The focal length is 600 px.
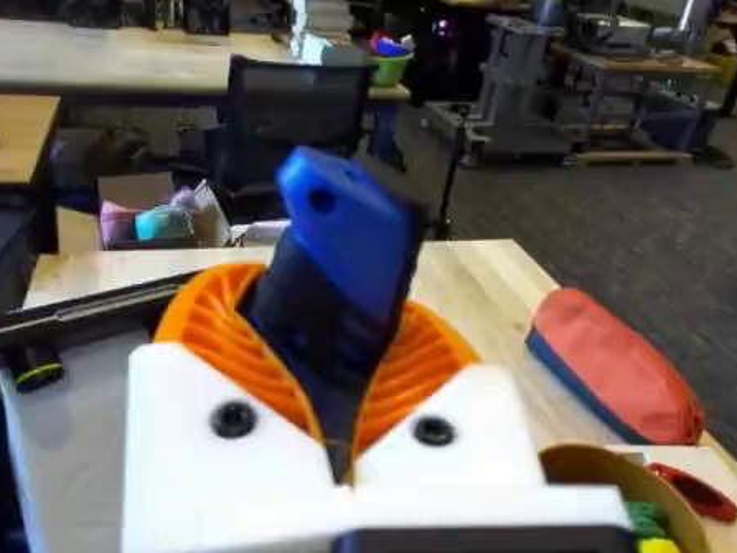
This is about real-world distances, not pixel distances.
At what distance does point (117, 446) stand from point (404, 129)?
4.42 meters

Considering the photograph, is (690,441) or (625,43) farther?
(625,43)

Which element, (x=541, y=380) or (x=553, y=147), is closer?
(x=541, y=380)

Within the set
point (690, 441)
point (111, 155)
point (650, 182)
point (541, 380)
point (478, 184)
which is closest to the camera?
point (690, 441)

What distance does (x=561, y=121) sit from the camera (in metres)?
4.72

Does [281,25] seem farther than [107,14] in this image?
Yes

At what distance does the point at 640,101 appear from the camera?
4659 millimetres

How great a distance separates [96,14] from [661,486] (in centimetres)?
256.2

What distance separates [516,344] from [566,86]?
4.43 meters

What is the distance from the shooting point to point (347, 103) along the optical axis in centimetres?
191.6

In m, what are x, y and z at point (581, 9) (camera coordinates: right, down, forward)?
(1.545, -1.951, 4.442)

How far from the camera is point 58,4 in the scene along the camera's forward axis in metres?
2.37

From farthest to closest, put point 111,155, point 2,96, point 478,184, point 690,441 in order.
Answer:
point 478,184 → point 111,155 → point 2,96 → point 690,441

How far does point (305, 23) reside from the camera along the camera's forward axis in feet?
7.54

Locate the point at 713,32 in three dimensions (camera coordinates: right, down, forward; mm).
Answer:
(2800, -1993, 5028)

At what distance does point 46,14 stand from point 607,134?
12.849 feet

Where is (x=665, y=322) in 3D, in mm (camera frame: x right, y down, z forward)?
(1285, 200, 2704)

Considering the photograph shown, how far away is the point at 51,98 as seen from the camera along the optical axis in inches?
65.48

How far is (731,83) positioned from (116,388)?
666.3cm

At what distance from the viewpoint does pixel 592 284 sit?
2.91 meters

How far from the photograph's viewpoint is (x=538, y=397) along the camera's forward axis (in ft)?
2.40

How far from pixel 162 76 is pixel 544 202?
2.48 m

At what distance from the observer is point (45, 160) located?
1.39 m
